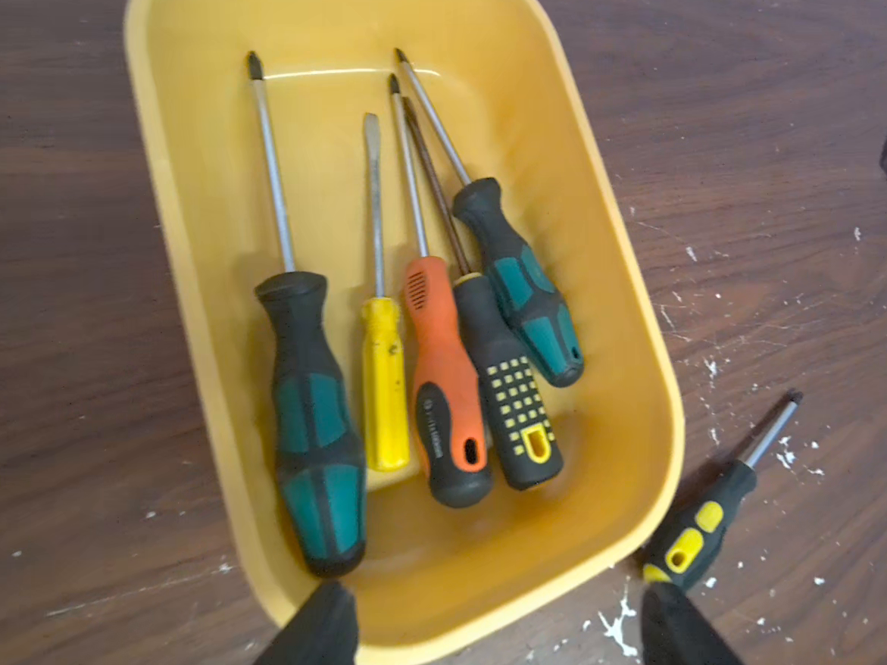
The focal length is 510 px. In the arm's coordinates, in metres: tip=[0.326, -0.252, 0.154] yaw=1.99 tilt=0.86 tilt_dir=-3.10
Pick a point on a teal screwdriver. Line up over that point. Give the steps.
Teal screwdriver: at (317, 447)
Going straight down, the gripper lands at: (368, 527)
Offset right in the picture ≈ -0.025 m
Offset up in the picture ≈ 0.028 m
Picture right, in the arm's axes = (cos(yaw), sin(yaw)) = (cos(1.99), sin(1.99)) = (-0.407, 0.913)
Picture up, in the arm's axes = (-sin(yaw), cos(yaw)) = (-0.913, -0.407)
Move = offset right × picture right + offset up × picture up = -0.025 × (-0.407, 0.913) + 0.028 × (-0.913, -0.407) = (-0.015, -0.034) m
New position = tip + move = (0.326, -0.252) + (-0.015, -0.034) = (0.311, -0.286) m
Distance to move = √((-0.015)² + (-0.034)²) = 0.037 m
Lined up before the move (within 0.02 m)? 0.037 ≥ 0.02, so no
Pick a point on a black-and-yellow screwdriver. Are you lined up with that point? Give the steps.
Black-and-yellow screwdriver: at (685, 541)
Going straight down, the gripper lands at: (368, 527)
Offset right in the picture ≈ 0.148 m
Offset up in the picture ≈ -0.011 m
Picture right, in the arm's axes = (cos(yaw), sin(yaw)) = (cos(1.99), sin(1.99)) = (-0.407, 0.913)
Picture up, in the arm's axes = (-sin(yaw), cos(yaw)) = (-0.913, -0.407)
Move = offset right × picture right + offset up × picture up = 0.148 × (-0.407, 0.913) + (-0.011) × (-0.913, -0.407) = (-0.050, 0.140) m
New position = tip + move = (0.326, -0.252) + (-0.050, 0.140) = (0.276, -0.112) m
Distance to move = √((-0.050)² + 0.140²) = 0.149 m
Lined up (within 0.02 m)? 0.149 ≥ 0.02, so no
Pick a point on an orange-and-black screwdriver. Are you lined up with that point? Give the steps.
Orange-and-black screwdriver: at (443, 381)
Going straight down, the gripper lands at: (368, 527)
Offset right in the picture ≈ 0.022 m
Offset up in the picture ≈ 0.052 m
Picture right, in the arm's axes = (cos(yaw), sin(yaw)) = (cos(1.99), sin(1.99)) = (-0.407, 0.913)
Picture up, in the arm's axes = (-sin(yaw), cos(yaw)) = (-0.913, -0.407)
Move = offset right × picture right + offset up × picture up = 0.022 × (-0.407, 0.913) + 0.052 × (-0.913, -0.407) = (-0.056, -0.001) m
New position = tip + move = (0.326, -0.252) + (-0.056, -0.001) = (0.270, -0.253) m
Distance to move = √((-0.056)² + (-0.001)²) = 0.056 m
Lined up (within 0.02 m)? 0.056 ≥ 0.02, so no
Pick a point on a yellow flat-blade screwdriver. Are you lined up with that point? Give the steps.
Yellow flat-blade screwdriver: at (382, 359)
Going straight down, the gripper lands at: (368, 527)
Offset right in the picture ≈ -0.001 m
Offset up in the picture ≈ 0.062 m
Picture right, in the arm's axes = (cos(yaw), sin(yaw)) = (cos(1.99), sin(1.99)) = (-0.407, 0.913)
Picture up, in the arm's axes = (-sin(yaw), cos(yaw)) = (-0.913, -0.407)
Move = offset right × picture right + offset up × picture up = -0.001 × (-0.407, 0.913) + 0.062 × (-0.913, -0.407) = (-0.056, -0.026) m
New position = tip + move = (0.326, -0.252) + (-0.056, -0.026) = (0.270, -0.278) m
Distance to move = √((-0.056)² + (-0.026)²) = 0.062 m
Lined up (within 0.02 m)? 0.062 ≥ 0.02, so no
